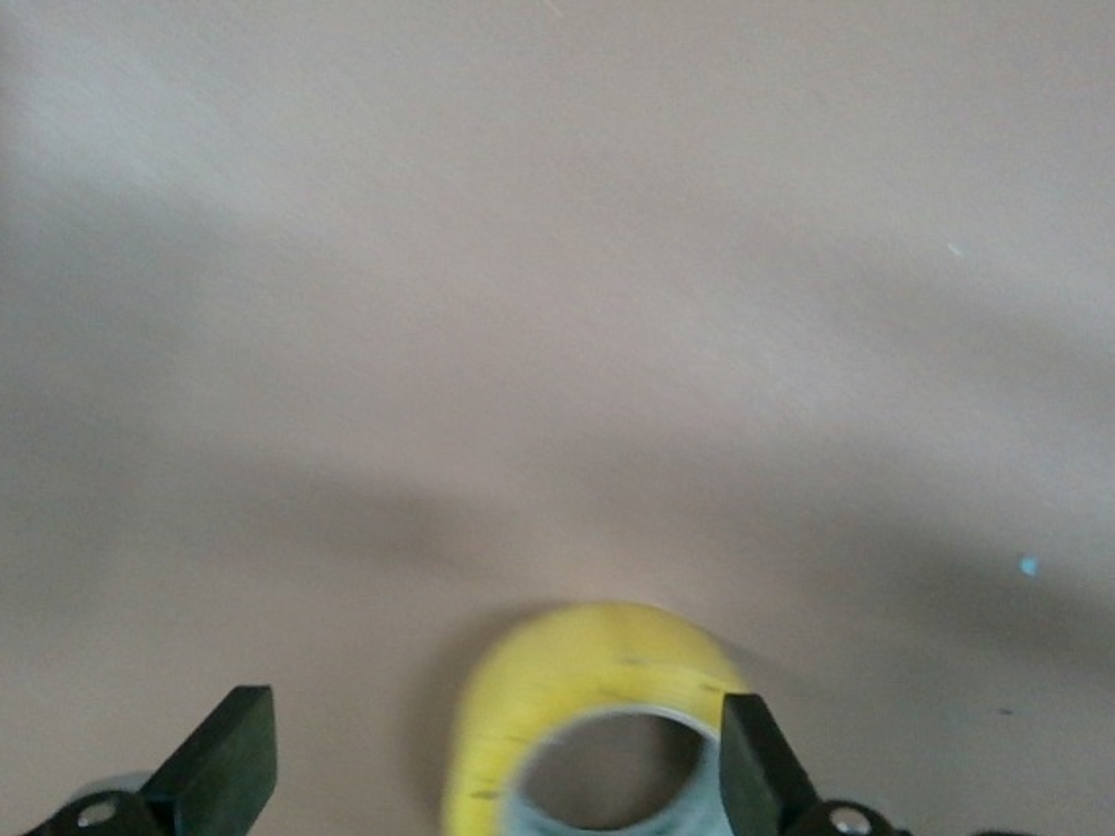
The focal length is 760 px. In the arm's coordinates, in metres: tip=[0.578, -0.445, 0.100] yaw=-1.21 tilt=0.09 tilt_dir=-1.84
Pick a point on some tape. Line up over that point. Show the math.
Tape: pixel (577, 664)
Where the gripper would land: (496, 581)
Offset right in the picture: about 0.024 m
Offset up in the picture: about -0.013 m
Picture right, in the arm's axes = (cos(yaw), sin(yaw)) = (cos(-1.21), sin(-1.21)) = (0.353, -0.936)
Picture up, in the arm's axes = (-sin(yaw), cos(yaw)) = (0.936, 0.353)
Move = offset right * picture right + offset up * picture up = 0.024 * (0.353, -0.936) + (-0.013) * (0.936, 0.353) = (-0.004, -0.027) m
Target = tip + move = (0.578, -0.445) + (-0.004, -0.027) = (0.574, -0.472) m
Length of the move = sqrt((-0.004)^2 + (-0.027)^2) = 0.027 m
Lined up before the move (within 0.02 m)? 0.027 >= 0.02, so no
